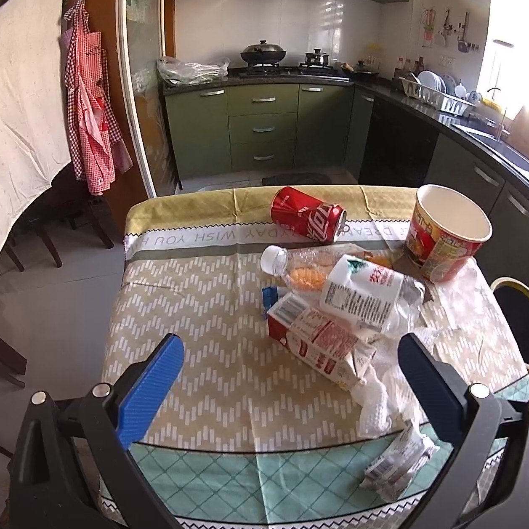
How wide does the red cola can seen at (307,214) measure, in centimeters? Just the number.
6.3

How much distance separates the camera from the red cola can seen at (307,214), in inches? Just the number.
14.6

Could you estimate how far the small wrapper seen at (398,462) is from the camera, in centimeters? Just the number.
17.5

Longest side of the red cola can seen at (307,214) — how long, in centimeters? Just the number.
11.2

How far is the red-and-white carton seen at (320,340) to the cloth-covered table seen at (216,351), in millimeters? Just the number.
126

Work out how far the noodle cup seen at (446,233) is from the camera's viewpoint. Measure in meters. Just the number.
0.287

